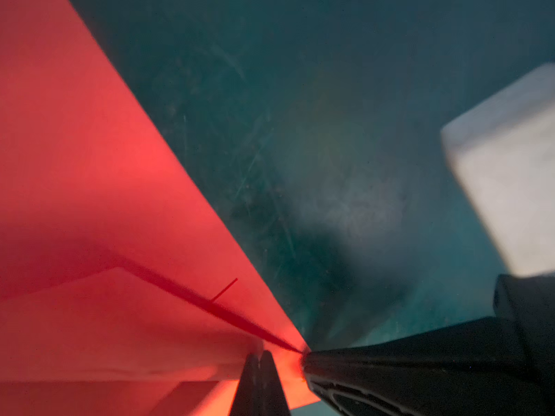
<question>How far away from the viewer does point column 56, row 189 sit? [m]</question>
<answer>about 0.059 meters</answer>
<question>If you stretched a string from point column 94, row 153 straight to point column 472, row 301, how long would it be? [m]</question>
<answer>about 0.274 meters</answer>
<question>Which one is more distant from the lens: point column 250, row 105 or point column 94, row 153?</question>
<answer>point column 250, row 105</answer>
